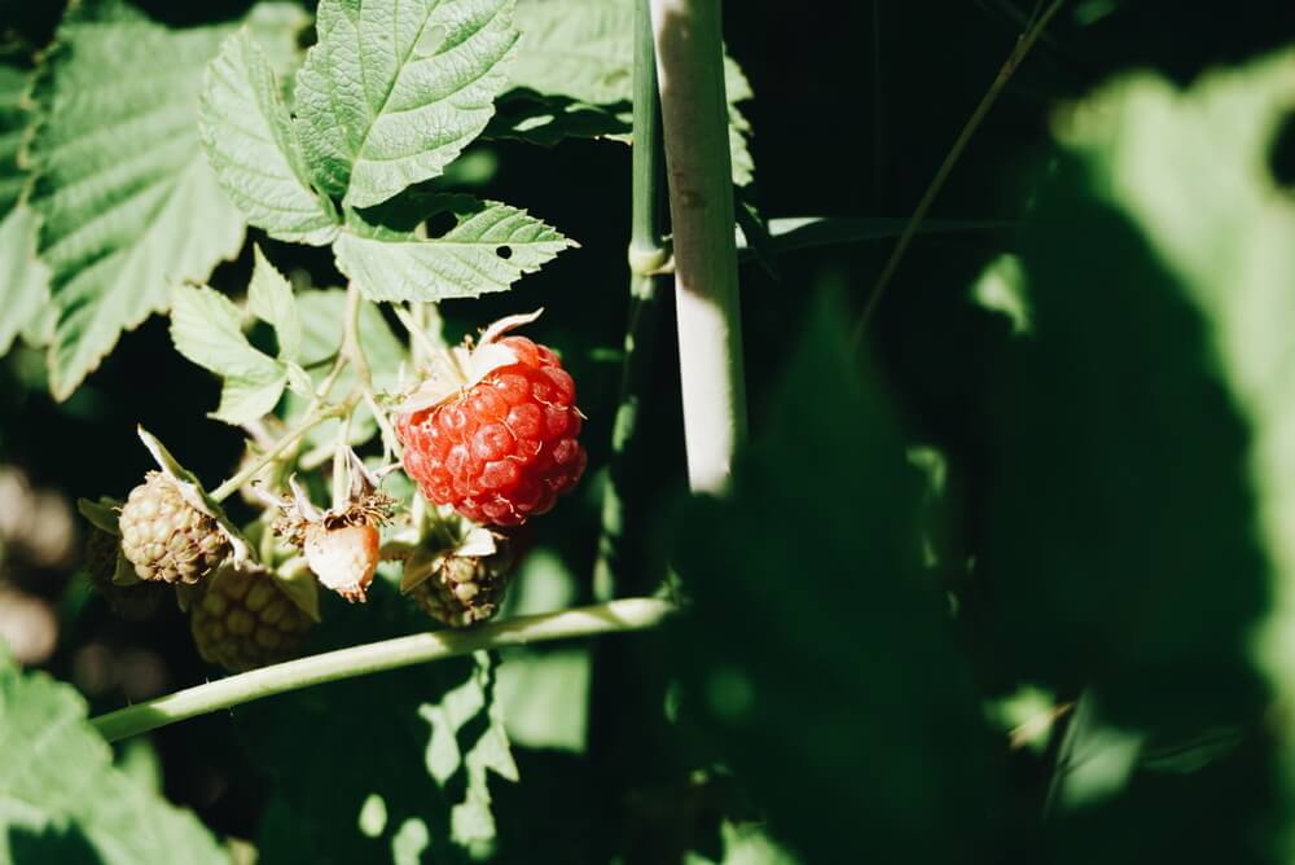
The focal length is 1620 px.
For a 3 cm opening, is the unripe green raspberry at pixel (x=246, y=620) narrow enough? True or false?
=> true
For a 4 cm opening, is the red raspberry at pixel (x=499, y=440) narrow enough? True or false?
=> true
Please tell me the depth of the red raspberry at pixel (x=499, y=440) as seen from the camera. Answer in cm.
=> 15.7
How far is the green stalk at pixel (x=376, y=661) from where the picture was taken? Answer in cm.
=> 15.9
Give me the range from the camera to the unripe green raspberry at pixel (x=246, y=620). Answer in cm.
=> 17.0
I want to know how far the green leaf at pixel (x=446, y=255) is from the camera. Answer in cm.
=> 16.4
